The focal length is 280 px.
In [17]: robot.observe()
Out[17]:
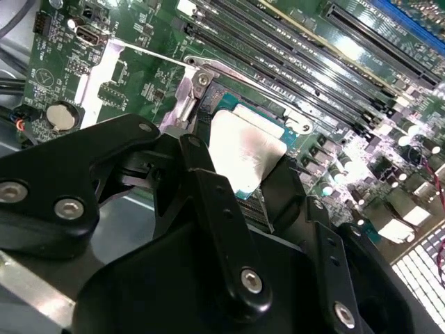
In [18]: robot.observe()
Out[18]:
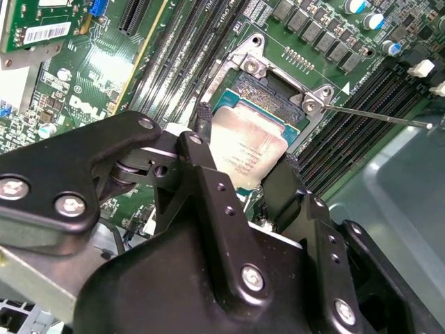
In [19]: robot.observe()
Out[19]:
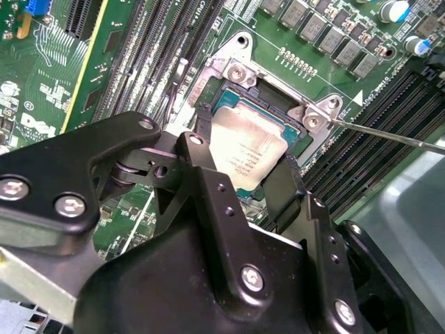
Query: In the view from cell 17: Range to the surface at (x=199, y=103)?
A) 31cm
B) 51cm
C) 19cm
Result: C) 19cm
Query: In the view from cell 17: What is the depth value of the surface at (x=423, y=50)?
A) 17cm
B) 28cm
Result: A) 17cm
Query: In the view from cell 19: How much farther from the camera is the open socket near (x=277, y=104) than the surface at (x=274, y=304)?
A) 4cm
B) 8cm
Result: B) 8cm
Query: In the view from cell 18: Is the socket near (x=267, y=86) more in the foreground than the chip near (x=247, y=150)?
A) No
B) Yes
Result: A) No
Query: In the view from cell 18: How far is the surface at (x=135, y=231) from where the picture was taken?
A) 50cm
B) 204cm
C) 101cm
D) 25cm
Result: D) 25cm
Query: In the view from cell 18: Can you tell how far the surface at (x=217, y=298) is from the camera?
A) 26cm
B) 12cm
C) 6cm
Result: C) 6cm
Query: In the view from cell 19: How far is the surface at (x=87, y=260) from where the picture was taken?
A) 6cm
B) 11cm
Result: A) 6cm
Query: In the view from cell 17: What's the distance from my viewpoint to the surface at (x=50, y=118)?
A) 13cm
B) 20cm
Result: B) 20cm
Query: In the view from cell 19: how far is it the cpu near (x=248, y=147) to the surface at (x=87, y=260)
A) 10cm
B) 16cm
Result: A) 10cm
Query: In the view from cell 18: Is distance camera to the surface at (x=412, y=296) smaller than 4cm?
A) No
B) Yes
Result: A) No
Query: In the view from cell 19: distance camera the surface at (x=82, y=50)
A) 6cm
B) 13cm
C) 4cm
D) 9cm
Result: B) 13cm
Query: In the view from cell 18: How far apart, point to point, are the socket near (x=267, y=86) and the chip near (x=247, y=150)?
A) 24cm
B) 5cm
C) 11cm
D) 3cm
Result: B) 5cm
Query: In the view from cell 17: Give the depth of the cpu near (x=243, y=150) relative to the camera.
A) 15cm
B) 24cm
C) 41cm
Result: A) 15cm
